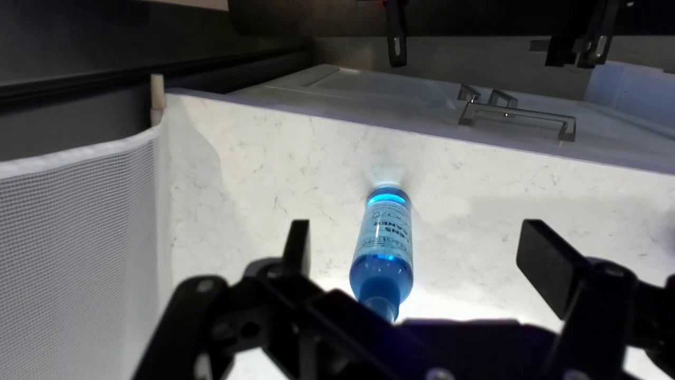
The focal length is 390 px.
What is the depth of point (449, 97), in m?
0.860
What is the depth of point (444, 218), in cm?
40.9
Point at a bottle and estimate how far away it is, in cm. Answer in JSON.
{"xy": [381, 272], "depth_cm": 26.5}
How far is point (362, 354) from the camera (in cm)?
7.8
